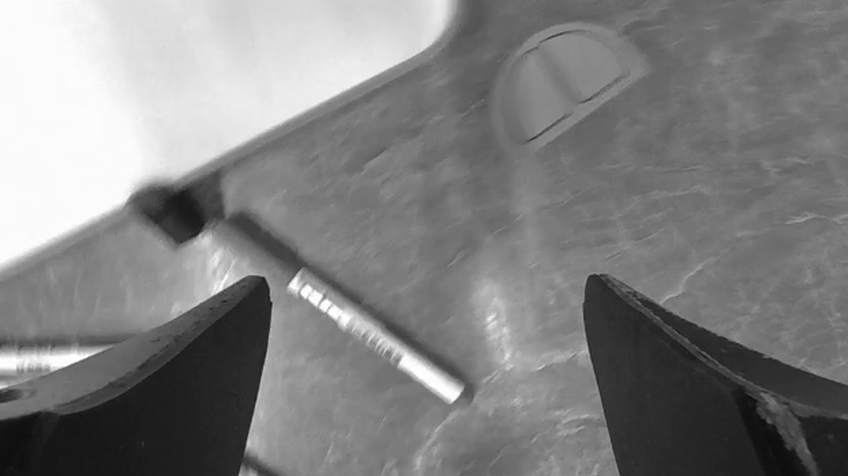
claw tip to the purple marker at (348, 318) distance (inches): 5.1
